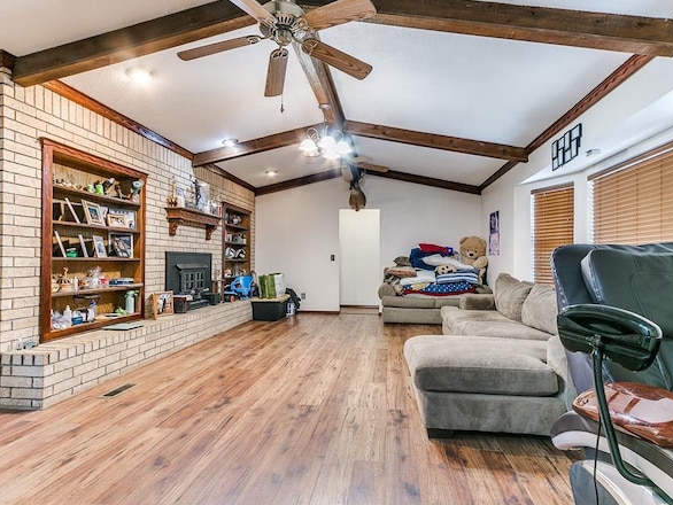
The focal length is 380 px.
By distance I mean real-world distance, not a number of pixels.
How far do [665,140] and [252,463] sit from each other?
348 cm

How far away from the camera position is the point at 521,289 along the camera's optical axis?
152 inches

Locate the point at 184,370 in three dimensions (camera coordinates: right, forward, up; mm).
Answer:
(-1430, 3587, -1110)

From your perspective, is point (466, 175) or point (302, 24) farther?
point (466, 175)

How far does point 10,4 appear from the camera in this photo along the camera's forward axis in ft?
7.59

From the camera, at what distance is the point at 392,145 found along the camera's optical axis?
214 inches

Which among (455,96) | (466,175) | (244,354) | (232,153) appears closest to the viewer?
(455,96)

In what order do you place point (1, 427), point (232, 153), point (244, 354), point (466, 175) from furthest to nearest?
point (466, 175), point (232, 153), point (244, 354), point (1, 427)

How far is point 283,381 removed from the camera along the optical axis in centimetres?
324

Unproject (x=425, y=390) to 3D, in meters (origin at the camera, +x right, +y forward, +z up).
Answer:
(0.52, 2.19, -0.81)

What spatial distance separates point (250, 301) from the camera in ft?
21.3

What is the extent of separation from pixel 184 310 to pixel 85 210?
68.3 inches

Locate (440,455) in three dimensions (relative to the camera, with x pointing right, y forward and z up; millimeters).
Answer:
(565, 2018, -1099)

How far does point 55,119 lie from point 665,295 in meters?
4.13

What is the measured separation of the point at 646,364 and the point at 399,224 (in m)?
6.53

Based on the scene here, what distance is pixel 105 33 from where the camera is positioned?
2729 mm

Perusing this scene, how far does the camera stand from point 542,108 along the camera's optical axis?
3.39 m

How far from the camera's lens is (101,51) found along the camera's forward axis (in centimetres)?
273

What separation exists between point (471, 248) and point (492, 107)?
138 inches

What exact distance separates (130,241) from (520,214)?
4.81 metres

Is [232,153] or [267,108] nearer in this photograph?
[267,108]

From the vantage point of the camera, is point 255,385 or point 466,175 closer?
point 255,385

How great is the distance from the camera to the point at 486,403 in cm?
213
